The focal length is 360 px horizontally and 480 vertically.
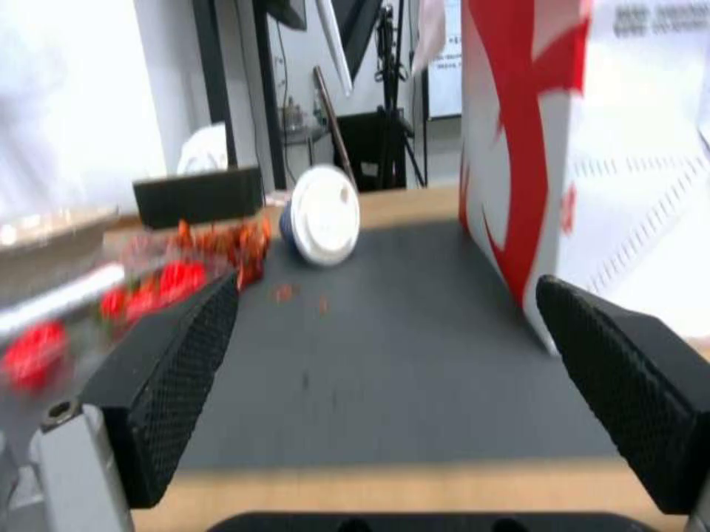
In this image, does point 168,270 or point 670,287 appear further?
point 168,270

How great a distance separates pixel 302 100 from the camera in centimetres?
268.7

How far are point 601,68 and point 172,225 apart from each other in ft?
2.401

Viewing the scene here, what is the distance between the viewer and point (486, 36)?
11.90 inches

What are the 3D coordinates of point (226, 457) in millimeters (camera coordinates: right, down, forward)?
(-78, 85, 214)

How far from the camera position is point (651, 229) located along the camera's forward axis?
234mm

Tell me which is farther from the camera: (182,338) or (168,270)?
(168,270)

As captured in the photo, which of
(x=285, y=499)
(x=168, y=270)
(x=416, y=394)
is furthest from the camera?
(x=168, y=270)

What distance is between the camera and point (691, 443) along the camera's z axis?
0.224 ft

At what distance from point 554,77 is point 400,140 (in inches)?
76.33

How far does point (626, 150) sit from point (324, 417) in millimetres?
228

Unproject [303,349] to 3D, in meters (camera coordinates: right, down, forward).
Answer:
(-0.044, 0.051, 0.301)

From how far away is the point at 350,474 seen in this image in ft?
0.639

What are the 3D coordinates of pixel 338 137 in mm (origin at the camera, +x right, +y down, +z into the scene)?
(-130, -702, 2562)

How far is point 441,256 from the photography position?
0.439 meters

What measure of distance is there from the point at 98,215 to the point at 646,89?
2.042 feet

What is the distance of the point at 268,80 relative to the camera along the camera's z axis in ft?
4.305

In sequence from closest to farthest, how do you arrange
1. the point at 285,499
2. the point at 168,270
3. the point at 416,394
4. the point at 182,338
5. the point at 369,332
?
1. the point at 182,338
2. the point at 285,499
3. the point at 416,394
4. the point at 369,332
5. the point at 168,270

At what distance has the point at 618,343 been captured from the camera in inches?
3.35

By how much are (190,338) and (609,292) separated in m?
0.262

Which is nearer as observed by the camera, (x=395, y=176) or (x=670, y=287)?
(x=670, y=287)

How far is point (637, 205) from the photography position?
230 mm

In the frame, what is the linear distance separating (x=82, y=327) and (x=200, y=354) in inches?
12.82
